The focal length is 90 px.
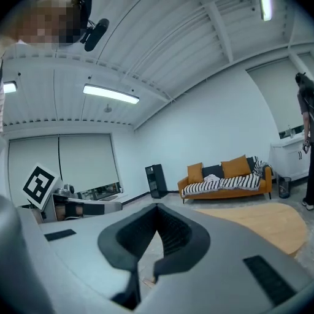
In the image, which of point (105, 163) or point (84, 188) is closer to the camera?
point (84, 188)

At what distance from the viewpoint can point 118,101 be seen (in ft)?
7.187

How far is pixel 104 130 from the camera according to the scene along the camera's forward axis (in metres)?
2.883

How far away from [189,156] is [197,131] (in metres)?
0.659

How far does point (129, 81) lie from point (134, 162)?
2.587 meters

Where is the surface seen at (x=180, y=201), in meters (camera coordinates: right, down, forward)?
(0.551, 1.085, 2.067)

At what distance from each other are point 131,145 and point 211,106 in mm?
2900

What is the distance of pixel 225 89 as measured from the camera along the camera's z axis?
1.540 meters

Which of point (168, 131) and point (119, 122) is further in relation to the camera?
point (119, 122)

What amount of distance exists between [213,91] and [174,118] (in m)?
1.211

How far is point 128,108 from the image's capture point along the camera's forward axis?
2634mm

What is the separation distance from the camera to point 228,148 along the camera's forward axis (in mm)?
1697

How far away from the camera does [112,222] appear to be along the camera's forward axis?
0.075 m

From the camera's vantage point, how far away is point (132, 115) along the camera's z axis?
10.023 ft

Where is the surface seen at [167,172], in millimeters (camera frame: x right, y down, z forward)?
(319, 497, 2904)

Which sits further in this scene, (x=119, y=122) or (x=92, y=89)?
(x=119, y=122)

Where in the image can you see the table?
[264,224]

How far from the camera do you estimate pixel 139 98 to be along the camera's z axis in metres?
2.310
